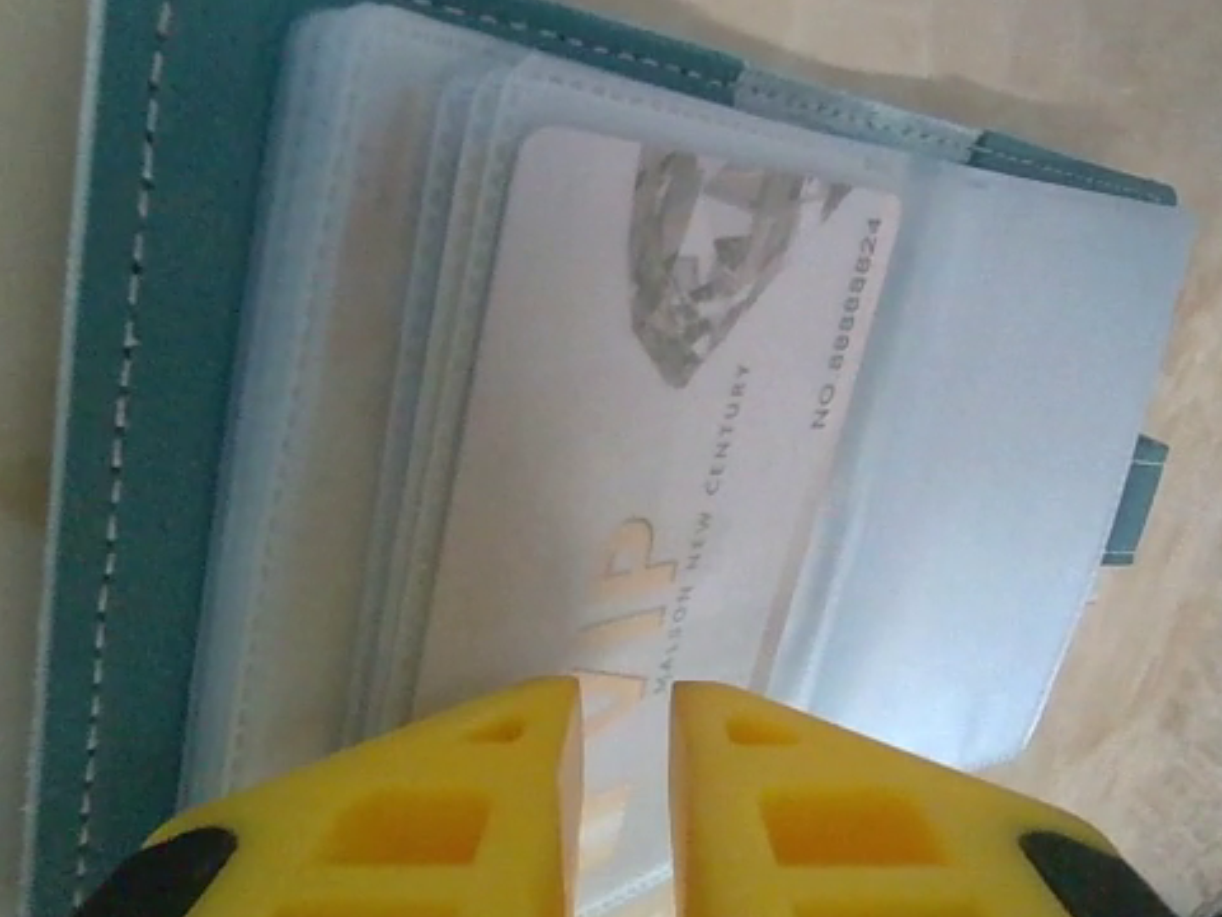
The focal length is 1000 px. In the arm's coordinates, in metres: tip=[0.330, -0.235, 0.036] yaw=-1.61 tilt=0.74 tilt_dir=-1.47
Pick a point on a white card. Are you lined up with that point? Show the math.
White card: pixel (636, 483)
Going straight down, the gripper lands at: (576, 690)
Offset right in the image ≈ 0.007 m
Offset up in the image ≈ 0.021 m
Image right, in the arm's axes = (cos(yaw), sin(yaw)) = (cos(-1.61), sin(-1.61)) = (-0.039, -0.999)
Image up, in the arm's axes = (-sin(yaw), cos(yaw)) = (0.999, -0.039)
Move = offset right × image right + offset up × image up = 0.007 × (-0.039, -0.999) + 0.021 × (0.999, -0.039) = (0.021, -0.008) m
New position = tip + move = (0.330, -0.235) + (0.021, -0.008) = (0.351, -0.243) m
Length of the move = √(0.021² + (-0.008)²) = 0.022 m
Lined up (within 0.02 m)? 0.022 ≥ 0.02, so no
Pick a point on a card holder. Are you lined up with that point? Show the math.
Card holder: pixel (153, 382)
Going straight down, the gripper lands at: (576, 690)
Offset right in the image ≈ -0.032 m
Offset up in the image ≈ 0.039 m
Image right, in the arm's axes = (cos(yaw), sin(yaw)) = (cos(-1.61), sin(-1.61)) = (-0.039, -0.999)
Image up, in the arm's axes = (-sin(yaw), cos(yaw)) = (0.999, -0.039)
Move = offset right × image right + offset up × image up = -0.032 × (-0.039, -0.999) + 0.039 × (0.999, -0.039) = (0.040, 0.030) m
New position = tip + move = (0.330, -0.235) + (0.040, 0.030) = (0.370, -0.205) m
Length of the move = √(0.040² + 0.030²) = 0.050 m
Lined up (within 0.02 m)? 0.050 ≥ 0.02, so no
